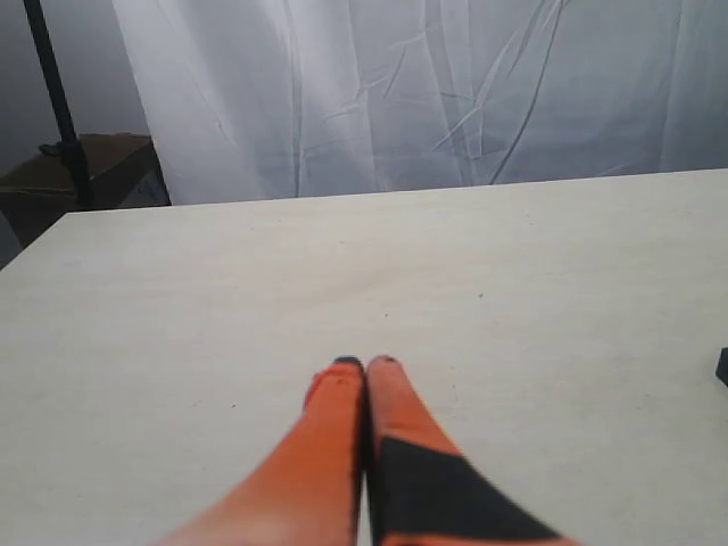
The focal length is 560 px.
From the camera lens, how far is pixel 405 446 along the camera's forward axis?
82 mm

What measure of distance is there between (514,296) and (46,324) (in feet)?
1.37

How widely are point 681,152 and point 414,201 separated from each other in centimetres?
41.6

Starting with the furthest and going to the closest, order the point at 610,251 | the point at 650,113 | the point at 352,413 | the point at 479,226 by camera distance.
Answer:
the point at 650,113 > the point at 479,226 > the point at 610,251 > the point at 352,413

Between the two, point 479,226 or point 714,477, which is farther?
point 479,226

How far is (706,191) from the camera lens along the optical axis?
0.63 m

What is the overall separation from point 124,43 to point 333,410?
806 millimetres

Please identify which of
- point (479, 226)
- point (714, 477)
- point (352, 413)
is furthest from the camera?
point (479, 226)

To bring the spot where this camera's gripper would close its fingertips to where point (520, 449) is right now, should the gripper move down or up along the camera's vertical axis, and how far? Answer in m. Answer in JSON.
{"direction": "down", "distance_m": 0.090}

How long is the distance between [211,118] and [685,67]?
64.0 cm

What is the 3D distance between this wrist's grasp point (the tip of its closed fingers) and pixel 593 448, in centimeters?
27.3

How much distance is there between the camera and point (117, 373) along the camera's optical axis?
43.7 centimetres

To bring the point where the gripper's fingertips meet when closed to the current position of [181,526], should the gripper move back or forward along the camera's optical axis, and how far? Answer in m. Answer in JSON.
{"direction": "forward", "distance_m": 0.197}

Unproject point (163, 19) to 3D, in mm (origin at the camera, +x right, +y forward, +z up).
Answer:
(-256, 725, 293)

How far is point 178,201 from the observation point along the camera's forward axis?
85.7 centimetres

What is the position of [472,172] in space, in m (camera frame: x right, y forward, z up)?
(0.162, 0.827, 0.112)

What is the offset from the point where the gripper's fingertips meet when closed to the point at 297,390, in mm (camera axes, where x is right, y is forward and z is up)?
(-48, 283, -71)

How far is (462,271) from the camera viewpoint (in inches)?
20.77

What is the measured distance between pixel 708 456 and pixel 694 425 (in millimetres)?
23

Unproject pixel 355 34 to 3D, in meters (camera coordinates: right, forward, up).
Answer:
(-0.009, 0.735, 0.279)

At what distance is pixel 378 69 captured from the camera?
0.76 m

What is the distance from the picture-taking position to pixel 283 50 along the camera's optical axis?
0.74m

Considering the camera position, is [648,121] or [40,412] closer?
[40,412]

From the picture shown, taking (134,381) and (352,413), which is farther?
(134,381)

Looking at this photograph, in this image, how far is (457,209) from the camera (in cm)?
64.6

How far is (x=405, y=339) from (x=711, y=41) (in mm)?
601

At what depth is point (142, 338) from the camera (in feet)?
1.56
